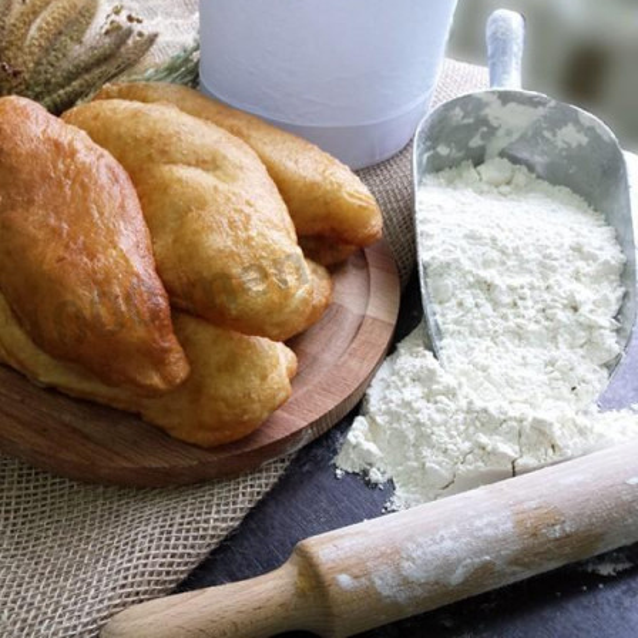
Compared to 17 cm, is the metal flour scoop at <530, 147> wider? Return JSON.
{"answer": false}

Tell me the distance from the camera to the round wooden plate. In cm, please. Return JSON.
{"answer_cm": 52.4}

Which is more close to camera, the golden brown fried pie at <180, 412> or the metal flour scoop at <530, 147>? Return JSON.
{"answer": "golden brown fried pie"}

